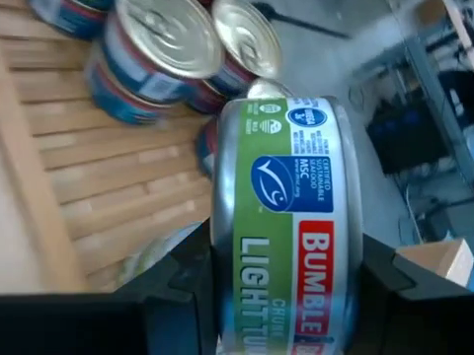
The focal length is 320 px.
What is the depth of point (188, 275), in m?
0.064
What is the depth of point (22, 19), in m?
0.250
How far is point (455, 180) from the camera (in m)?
2.589
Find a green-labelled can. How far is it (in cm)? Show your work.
Pixel: (285, 220)
Endpoints: (211, 226), (360, 226)
Size in the image = 360 − 211 = 149 px
Real size ≈ 3.4 cm
Distance = focal length × real size / size in the image = 320 × 3.4 / 149 = 7.3 cm
